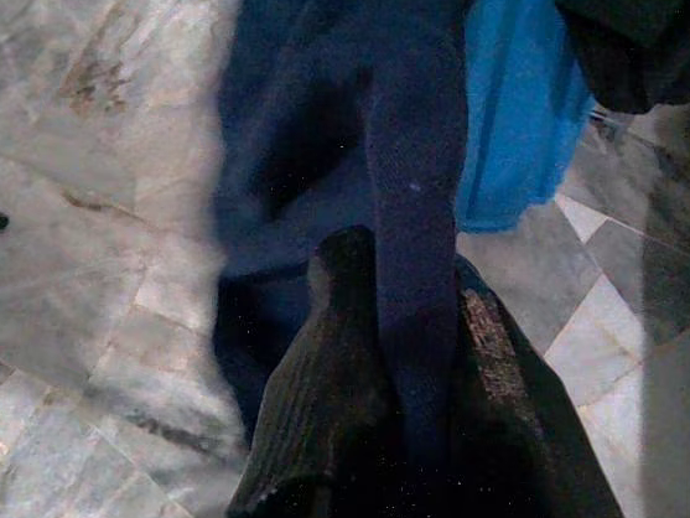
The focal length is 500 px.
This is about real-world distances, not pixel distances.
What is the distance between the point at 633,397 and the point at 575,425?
0.844m

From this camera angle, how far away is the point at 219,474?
0.667 metres

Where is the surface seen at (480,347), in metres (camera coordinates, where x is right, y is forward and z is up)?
(0.017, 0.062, -0.011)

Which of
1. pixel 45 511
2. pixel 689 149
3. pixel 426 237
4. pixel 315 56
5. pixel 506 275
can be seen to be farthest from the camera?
pixel 689 149

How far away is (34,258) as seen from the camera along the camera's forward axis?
810 mm

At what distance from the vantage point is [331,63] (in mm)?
96

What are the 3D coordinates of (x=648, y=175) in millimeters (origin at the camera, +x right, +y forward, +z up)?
(633, 1034, 174)

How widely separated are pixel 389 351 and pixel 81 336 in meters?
0.800

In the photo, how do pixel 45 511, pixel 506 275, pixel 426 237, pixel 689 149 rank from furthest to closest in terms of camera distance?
pixel 689 149 > pixel 506 275 > pixel 45 511 > pixel 426 237

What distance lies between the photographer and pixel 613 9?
48.0cm

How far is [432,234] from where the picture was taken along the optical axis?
6.5cm

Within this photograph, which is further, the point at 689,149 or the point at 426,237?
the point at 689,149

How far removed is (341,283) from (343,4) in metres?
0.057

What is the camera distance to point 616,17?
18.92 inches

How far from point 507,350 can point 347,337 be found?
20mm

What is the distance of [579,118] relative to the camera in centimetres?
71.3

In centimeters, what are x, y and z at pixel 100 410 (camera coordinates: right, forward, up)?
(-33.5, 69.6, -20.8)

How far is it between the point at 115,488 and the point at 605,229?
90.4 centimetres

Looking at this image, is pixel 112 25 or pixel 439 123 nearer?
pixel 439 123

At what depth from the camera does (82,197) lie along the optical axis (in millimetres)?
873

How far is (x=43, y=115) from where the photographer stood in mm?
960

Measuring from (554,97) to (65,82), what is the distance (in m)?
0.914

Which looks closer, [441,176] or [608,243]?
[441,176]
